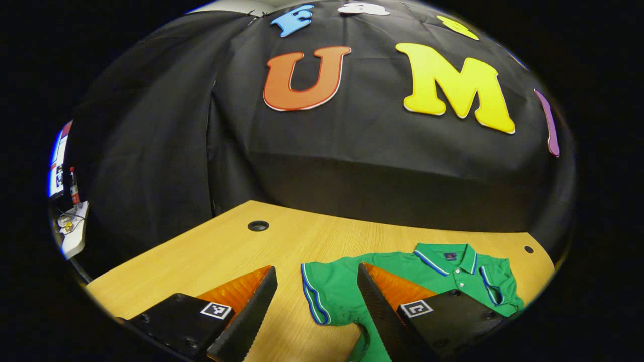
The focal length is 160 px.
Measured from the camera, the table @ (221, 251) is 26.4 centimetres away.
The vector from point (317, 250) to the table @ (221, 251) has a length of 20.8 centimetres.
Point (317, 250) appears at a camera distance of 31.3 centimetres.
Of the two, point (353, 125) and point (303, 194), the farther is point (303, 194).
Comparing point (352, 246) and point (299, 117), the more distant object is point (299, 117).
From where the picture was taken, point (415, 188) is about 36.0 centimetres away.
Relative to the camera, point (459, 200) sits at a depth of 31.7 centimetres.
